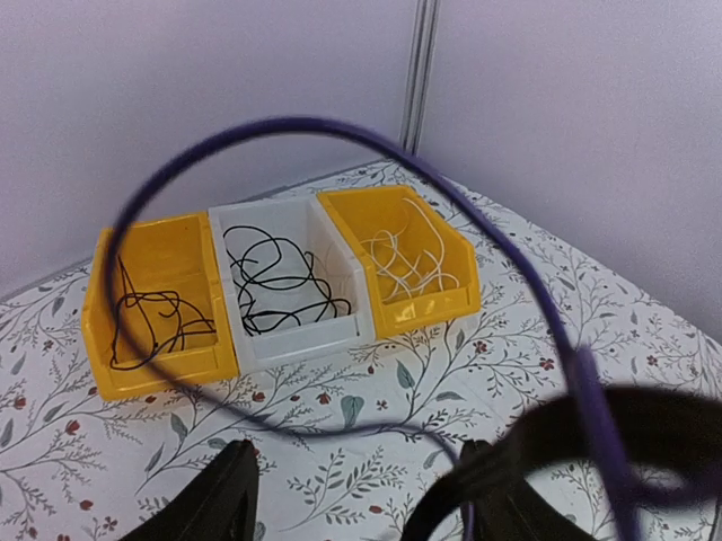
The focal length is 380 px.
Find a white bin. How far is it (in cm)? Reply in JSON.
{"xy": [297, 219], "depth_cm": 41.3}
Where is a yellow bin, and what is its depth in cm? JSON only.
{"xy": [369, 214], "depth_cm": 44.9}
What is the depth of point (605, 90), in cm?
45.6
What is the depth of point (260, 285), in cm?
40.9
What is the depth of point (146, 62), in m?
0.373
